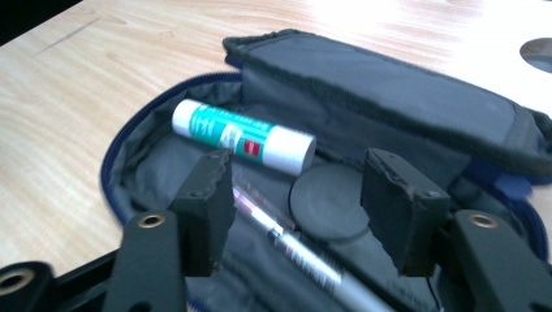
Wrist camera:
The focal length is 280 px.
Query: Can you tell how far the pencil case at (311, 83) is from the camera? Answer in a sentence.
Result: The range from the camera to the pencil case at (311, 83) is 17.0 cm.
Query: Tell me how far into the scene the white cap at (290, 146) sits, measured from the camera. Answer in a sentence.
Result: Along the camera's viewing axis, the white cap at (290, 146) is 16.6 cm out.
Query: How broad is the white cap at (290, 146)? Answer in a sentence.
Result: From the image, the width of the white cap at (290, 146) is estimated at 3.0 cm.
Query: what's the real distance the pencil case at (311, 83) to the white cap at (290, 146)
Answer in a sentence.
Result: The real-world distance between the pencil case at (311, 83) and the white cap at (290, 146) is approximately 4.0 cm.
